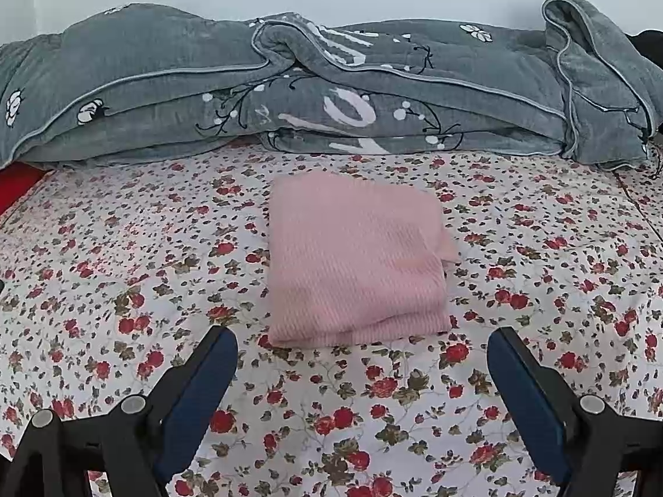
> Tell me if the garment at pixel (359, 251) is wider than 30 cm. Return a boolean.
false
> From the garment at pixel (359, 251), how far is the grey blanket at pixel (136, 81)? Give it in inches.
I get 20.6 in.
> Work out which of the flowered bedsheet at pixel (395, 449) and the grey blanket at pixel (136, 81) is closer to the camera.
That's the flowered bedsheet.
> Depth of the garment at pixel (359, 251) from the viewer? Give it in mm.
Looks like 346 mm.
